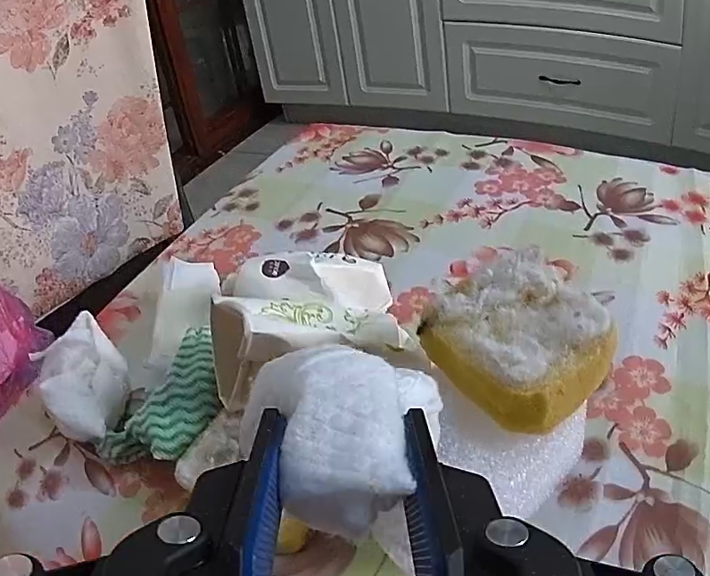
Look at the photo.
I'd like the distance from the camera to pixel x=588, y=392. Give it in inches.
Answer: 7.2 in
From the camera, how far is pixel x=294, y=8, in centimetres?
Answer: 175.9 cm
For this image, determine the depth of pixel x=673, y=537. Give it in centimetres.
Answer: 18.7 cm
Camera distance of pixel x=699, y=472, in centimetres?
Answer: 20.7 cm
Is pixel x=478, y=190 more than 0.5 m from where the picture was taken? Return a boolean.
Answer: false
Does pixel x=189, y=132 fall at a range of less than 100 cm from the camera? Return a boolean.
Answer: false
